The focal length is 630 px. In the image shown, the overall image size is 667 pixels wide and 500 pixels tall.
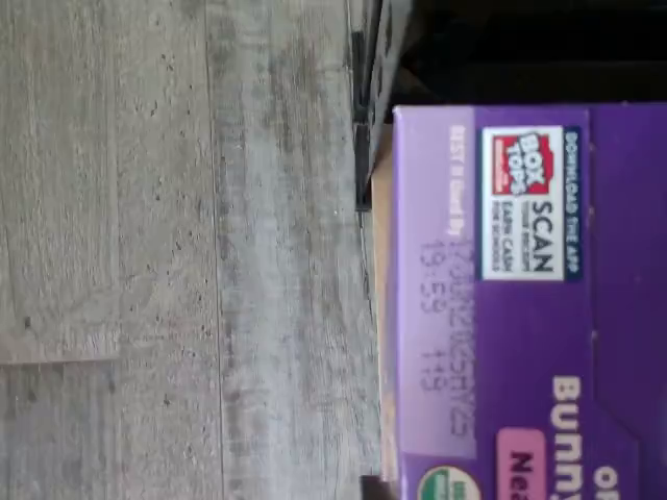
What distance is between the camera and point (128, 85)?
380 millimetres

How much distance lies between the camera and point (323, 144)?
15.01 inches

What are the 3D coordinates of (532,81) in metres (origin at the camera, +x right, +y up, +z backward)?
(0.078, 0.074, -0.260)

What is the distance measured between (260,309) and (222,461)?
0.294 ft

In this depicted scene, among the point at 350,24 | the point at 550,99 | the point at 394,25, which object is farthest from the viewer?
the point at 350,24

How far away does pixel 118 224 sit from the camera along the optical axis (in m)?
0.373

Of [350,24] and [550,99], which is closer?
[550,99]

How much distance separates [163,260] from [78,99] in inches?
4.32

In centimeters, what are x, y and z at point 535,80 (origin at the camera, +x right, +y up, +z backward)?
(7.9, 7.4, -26.0)

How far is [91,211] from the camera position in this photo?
37.3 cm

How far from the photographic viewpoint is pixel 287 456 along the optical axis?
365 millimetres

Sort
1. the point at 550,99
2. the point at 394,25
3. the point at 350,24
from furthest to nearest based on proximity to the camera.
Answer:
the point at 350,24, the point at 550,99, the point at 394,25

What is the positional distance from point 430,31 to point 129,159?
22.0 cm

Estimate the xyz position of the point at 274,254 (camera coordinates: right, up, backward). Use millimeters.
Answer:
(-41, 4, -375)

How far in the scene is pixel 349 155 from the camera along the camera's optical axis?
38.1cm

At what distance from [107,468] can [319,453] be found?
0.397 ft

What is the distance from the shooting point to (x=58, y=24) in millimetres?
382

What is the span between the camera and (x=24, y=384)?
364 millimetres

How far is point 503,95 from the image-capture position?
0.261 meters

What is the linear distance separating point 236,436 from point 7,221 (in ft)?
0.604

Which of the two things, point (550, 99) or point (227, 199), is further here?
point (227, 199)

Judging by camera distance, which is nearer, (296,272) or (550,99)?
(550,99)

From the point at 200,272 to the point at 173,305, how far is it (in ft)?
0.082
